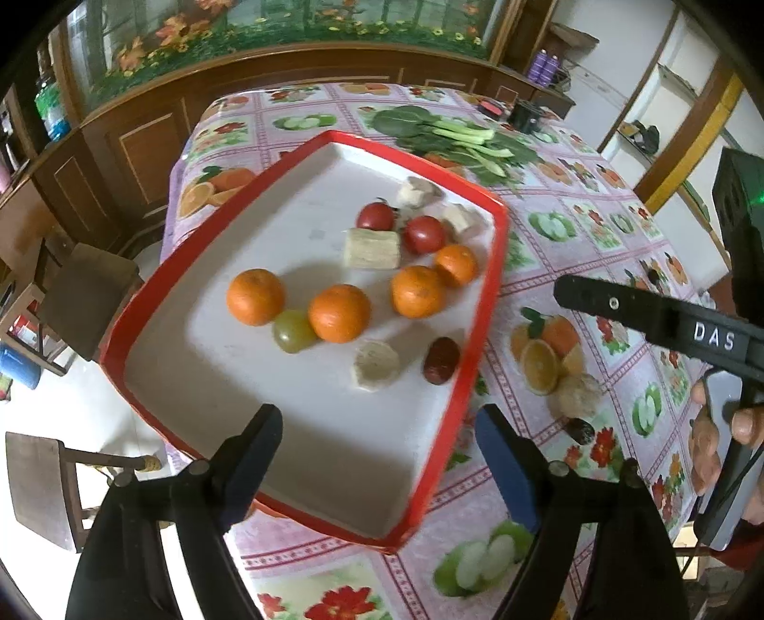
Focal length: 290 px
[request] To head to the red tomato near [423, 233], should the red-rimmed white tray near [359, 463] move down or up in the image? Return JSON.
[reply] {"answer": "up"}
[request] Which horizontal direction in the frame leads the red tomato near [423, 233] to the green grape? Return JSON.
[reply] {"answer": "left"}
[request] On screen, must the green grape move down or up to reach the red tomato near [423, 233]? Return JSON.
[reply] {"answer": "up"}
